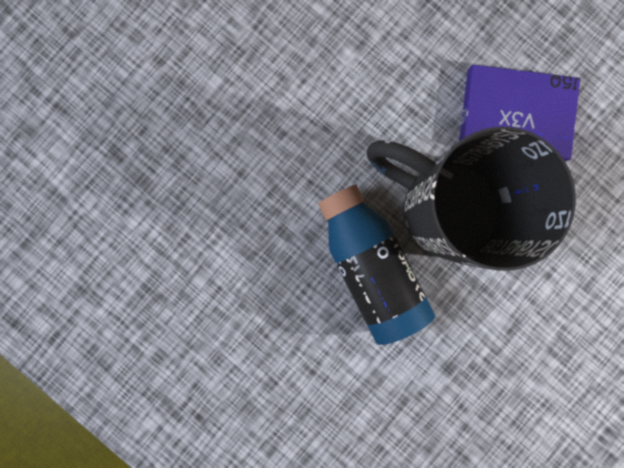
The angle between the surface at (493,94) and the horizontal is 0°.
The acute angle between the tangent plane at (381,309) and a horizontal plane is 27°.
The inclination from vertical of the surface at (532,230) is 2°.
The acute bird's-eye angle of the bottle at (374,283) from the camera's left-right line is 63°.
